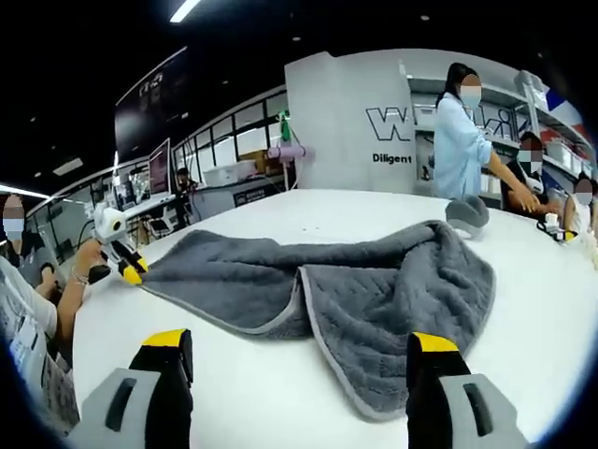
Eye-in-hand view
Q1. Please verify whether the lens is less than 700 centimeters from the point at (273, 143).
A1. yes

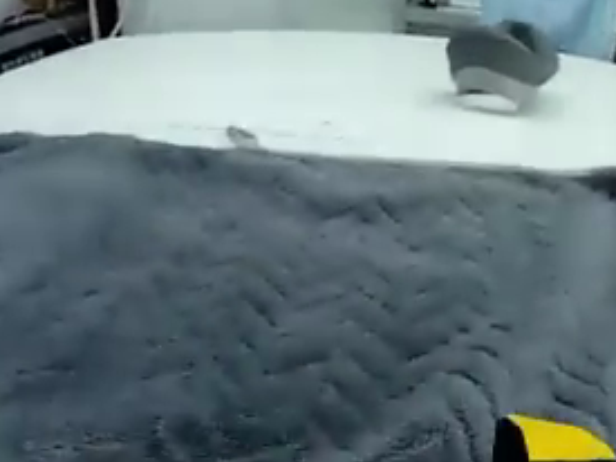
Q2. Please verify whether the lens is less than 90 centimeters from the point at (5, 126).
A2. yes

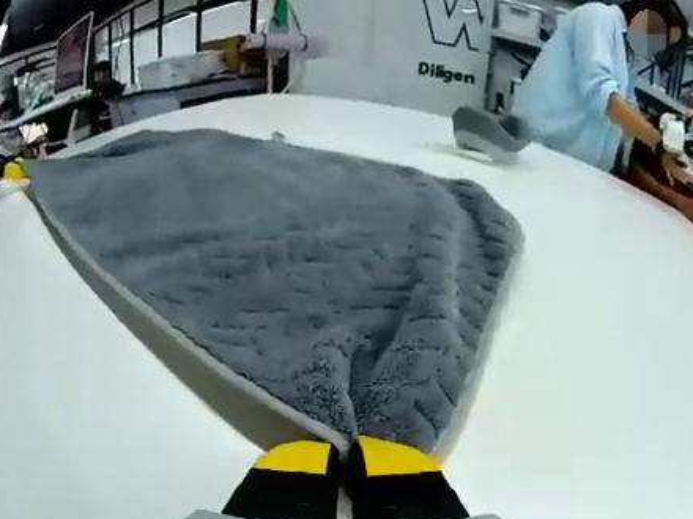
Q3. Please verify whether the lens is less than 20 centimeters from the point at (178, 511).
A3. yes

